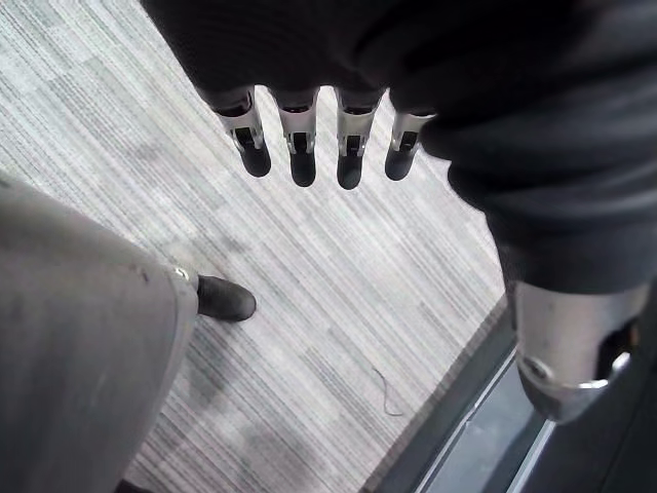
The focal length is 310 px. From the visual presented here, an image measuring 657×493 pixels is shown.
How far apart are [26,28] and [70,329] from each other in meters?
0.70

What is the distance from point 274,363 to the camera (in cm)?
55.2

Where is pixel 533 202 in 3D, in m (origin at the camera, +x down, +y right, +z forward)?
(-0.010, 0.037, 0.059)

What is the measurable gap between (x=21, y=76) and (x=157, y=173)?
0.861 feet

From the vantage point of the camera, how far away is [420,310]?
639 mm

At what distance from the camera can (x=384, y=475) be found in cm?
57.0

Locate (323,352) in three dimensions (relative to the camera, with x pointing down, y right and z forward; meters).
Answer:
(0.180, -0.025, 0.575)

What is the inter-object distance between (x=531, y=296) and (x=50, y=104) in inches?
28.90

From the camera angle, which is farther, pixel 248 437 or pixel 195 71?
pixel 248 437

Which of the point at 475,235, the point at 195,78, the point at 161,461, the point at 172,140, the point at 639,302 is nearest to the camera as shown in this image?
the point at 639,302

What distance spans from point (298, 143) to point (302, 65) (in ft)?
0.25

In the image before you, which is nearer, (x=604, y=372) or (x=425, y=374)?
(x=604, y=372)

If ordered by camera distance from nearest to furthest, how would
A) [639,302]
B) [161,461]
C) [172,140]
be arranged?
[639,302]
[161,461]
[172,140]

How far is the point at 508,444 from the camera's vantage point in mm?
524

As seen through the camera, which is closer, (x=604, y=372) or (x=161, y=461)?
(x=604, y=372)

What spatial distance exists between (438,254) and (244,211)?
0.41m

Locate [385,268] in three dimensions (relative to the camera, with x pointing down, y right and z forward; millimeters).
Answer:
(26, 98, 632)

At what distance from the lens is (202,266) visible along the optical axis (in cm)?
54.8

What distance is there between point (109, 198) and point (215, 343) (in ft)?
0.99

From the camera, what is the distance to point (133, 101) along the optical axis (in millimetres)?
553

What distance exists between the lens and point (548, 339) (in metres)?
0.07

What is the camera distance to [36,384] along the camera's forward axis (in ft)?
0.40

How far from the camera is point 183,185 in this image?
557mm
